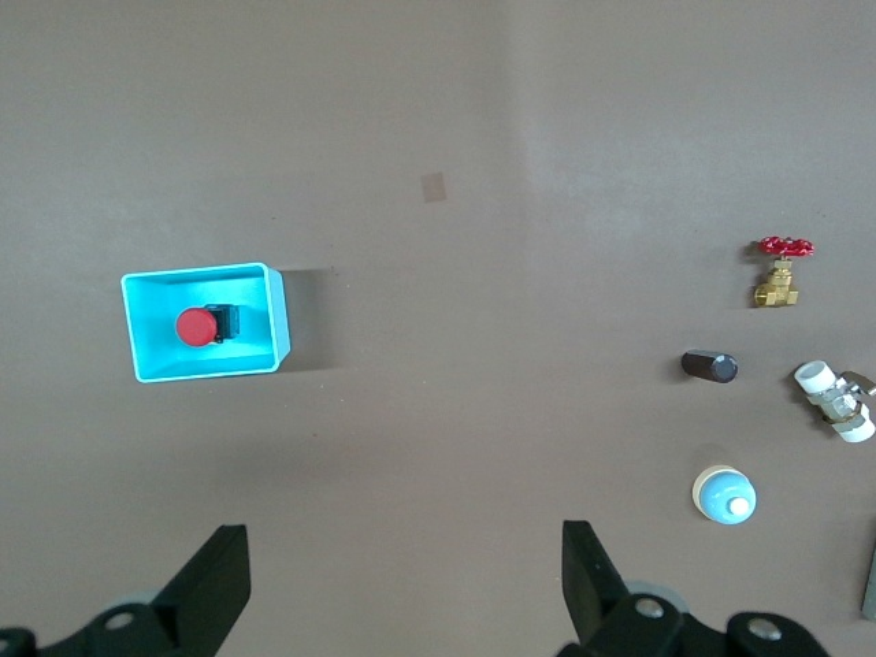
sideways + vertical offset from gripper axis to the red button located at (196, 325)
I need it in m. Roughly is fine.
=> Left: 0.23 metres, then up: 0.04 metres
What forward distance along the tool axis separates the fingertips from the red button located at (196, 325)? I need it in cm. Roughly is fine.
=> 35 centimetres
